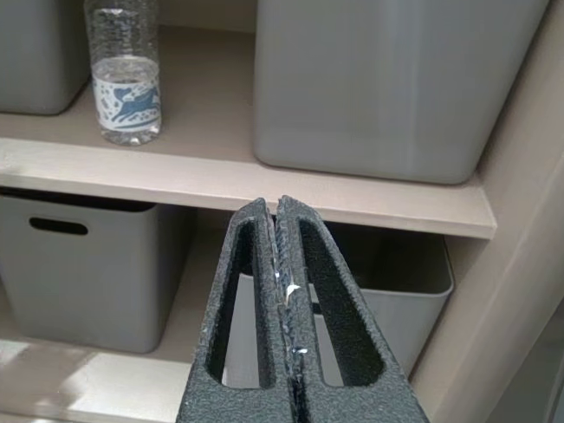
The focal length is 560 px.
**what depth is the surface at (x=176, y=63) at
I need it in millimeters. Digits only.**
762

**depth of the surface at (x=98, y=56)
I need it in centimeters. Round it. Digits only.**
54

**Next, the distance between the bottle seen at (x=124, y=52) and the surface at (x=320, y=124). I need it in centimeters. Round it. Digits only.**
20

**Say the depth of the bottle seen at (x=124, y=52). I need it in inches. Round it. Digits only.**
21

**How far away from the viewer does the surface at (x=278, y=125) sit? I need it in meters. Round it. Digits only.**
0.55

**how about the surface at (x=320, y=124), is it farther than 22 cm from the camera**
yep

